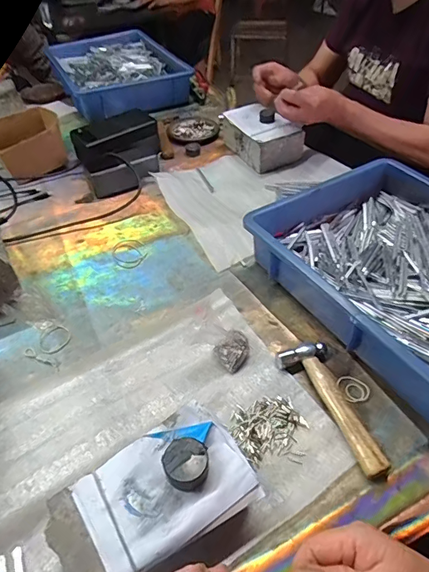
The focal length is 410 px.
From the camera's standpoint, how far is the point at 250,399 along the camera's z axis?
45.4 centimetres

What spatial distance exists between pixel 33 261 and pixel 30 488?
0.337 m

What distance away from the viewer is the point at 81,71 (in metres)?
1.041

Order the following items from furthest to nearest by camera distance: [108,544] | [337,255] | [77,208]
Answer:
1. [77,208]
2. [337,255]
3. [108,544]

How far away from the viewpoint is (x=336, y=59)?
91.1cm

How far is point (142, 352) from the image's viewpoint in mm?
492

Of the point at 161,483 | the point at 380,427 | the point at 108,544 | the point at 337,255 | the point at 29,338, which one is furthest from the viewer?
the point at 337,255

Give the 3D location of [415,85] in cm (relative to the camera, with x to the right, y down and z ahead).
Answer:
(35.5, -35.4, 73.1)

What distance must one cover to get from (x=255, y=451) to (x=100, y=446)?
6.09 inches

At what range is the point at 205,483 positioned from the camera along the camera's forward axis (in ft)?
1.161

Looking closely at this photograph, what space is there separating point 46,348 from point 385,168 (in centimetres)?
54.2

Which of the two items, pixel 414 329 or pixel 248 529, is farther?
pixel 414 329

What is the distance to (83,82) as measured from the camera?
97.6 cm

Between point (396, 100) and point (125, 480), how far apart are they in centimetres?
80.3

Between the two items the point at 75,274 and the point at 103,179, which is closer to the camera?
the point at 75,274

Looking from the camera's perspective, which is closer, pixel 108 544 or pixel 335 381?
pixel 108 544

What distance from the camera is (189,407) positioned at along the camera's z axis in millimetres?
397

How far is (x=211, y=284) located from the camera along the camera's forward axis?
581mm

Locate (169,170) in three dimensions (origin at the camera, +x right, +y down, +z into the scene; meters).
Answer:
(-0.083, -0.213, 0.762)

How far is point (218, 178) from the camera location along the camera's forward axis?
2.480 ft

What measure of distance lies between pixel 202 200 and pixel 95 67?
2.021 ft

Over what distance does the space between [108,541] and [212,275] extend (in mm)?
354

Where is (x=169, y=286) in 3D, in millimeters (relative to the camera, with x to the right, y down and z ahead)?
(-64, 1, 581)
